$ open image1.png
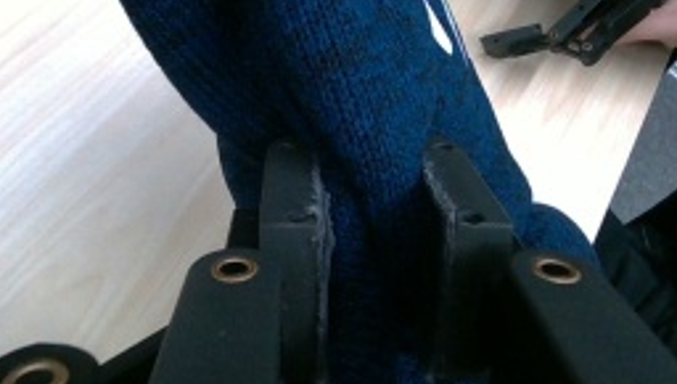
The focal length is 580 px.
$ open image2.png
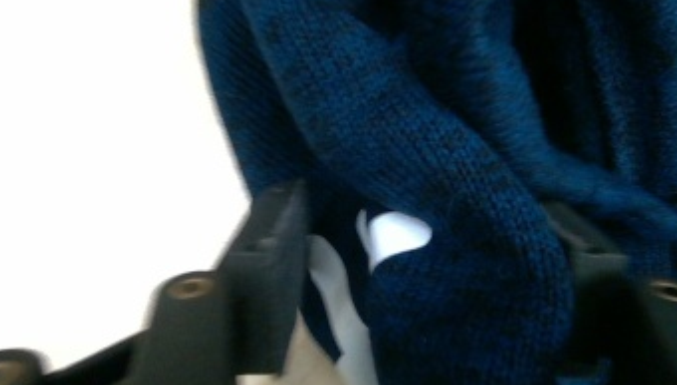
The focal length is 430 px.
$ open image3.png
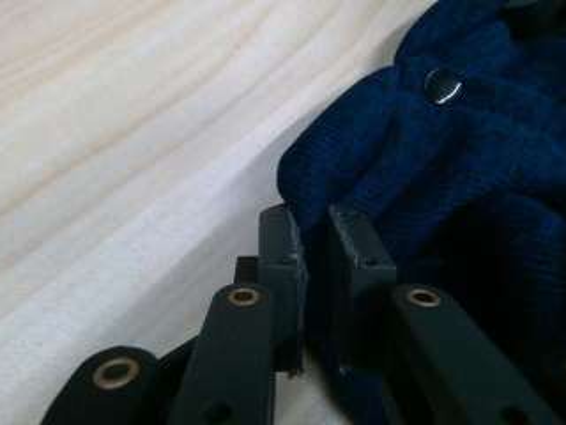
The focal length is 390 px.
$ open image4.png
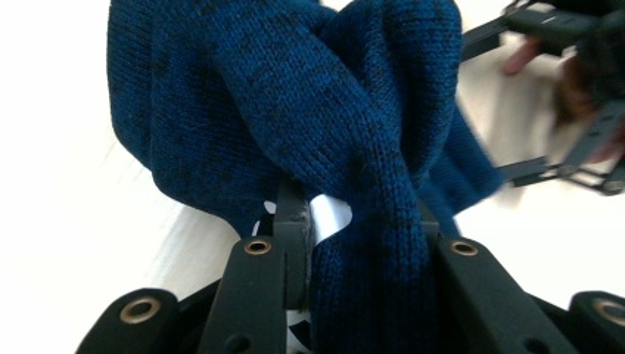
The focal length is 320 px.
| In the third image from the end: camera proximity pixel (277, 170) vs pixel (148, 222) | Pixel (277, 170). |
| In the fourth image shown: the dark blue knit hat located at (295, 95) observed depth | 82 mm. |
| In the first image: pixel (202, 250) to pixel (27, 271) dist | 87 mm. |
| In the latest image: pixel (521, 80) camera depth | 263 mm. |
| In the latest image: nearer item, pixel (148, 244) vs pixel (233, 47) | Pixel (233, 47). |
